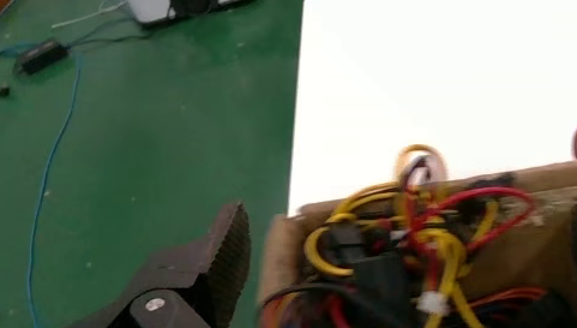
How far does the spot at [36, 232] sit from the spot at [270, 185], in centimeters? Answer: 76.8 cm
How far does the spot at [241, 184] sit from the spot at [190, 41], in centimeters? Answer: 94.8 cm
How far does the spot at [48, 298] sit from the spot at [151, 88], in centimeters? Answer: 93.6 cm
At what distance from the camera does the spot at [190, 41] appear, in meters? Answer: 2.390 m
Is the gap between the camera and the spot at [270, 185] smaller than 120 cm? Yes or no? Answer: No
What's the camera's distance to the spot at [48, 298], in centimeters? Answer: 158.6 cm
